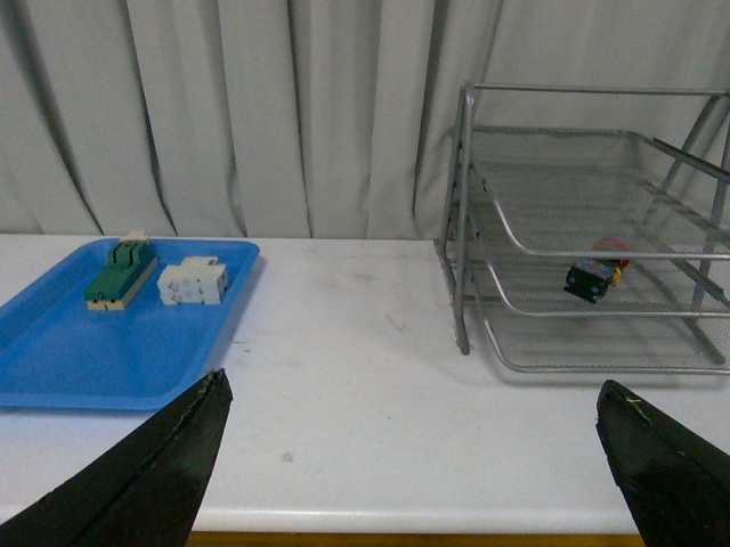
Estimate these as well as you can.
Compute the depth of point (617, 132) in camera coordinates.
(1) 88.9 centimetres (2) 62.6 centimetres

2

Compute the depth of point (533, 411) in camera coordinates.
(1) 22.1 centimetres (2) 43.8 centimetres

2

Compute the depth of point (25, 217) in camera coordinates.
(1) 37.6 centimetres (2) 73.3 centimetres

2

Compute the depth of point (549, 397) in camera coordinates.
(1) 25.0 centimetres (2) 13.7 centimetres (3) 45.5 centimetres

3

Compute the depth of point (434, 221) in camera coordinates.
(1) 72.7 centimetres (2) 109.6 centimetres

1

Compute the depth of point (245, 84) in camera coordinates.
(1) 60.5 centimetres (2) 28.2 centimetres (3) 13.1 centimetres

1

